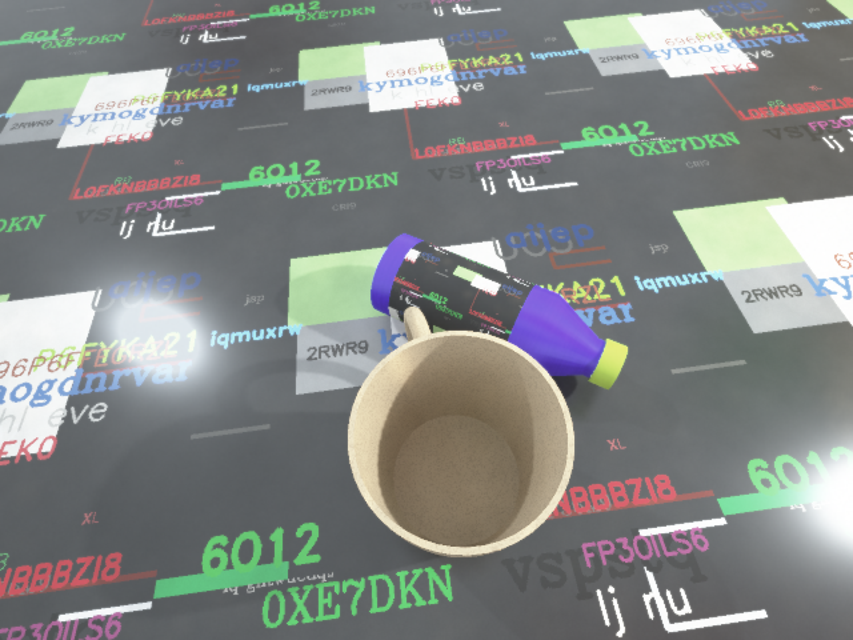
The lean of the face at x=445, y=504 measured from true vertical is 90°.
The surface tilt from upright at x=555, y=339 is 52°.
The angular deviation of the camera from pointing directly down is 31°.
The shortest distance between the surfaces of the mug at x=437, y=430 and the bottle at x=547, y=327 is 1.3 cm.
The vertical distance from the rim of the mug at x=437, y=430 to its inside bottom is 9.6 cm.
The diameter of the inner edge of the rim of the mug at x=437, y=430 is 9.2 cm.
